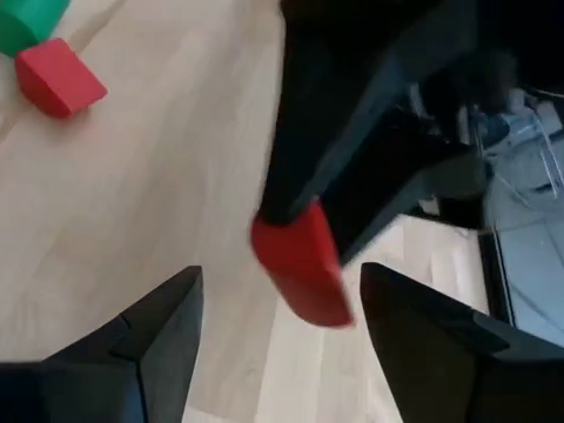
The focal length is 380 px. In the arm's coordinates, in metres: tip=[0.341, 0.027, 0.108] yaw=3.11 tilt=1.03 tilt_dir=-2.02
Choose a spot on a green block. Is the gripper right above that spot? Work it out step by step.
Green block: at (18, 21)
Spot straight below the gripper: (279, 277)
Error right in the image ≈ -0.098 m
Error up in the image ≈ 0.141 m
Image right, in the arm's axes = (cos(yaw), sin(yaw)) = (cos(3.11), sin(3.11)) = (-1.000, 0.032)
Image up, in the arm's axes = (-sin(yaw), cos(yaw)) = (-0.032, -1.000)
Move = error right · image right + error up · image up = -0.098 · (-1.000, 0.032) + 0.141 · (-0.032, -1.000) = (0.093, -0.144) m
Goal = tip + move = (0.341, 0.027) + (0.093, -0.144) = (0.434, -0.117) m
Length of the move = √(0.093² + (-0.144)²) = 0.171 m
Lined up (within 0.02 m)? 0.171 ≥ 0.02, so no
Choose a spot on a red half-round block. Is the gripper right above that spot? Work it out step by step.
Red half-round block: at (59, 84)
Spot straight below the gripper: (279, 277)
Error right in the image ≈ -0.071 m
Error up in the image ≈ 0.121 m
Image right, in the arm's axes = (cos(yaw), sin(yaw)) = (cos(3.11), sin(3.11)) = (-1.000, 0.032)
Image up, in the arm's axes = (-sin(yaw), cos(yaw)) = (-0.032, -1.000)
Move = error right · image right + error up · image up = -0.071 · (-1.000, 0.032) + 0.121 · (-0.032, -1.000) = (0.067, -0.123) m
Goal = tip + move = (0.341, 0.027) + (0.067, -0.123) = (0.408, -0.096) m
Length of the move = √(0.067² + (-0.123)²) = 0.140 m
Lined up (within 0.02 m)? 0.140 ≥ 0.02, so no
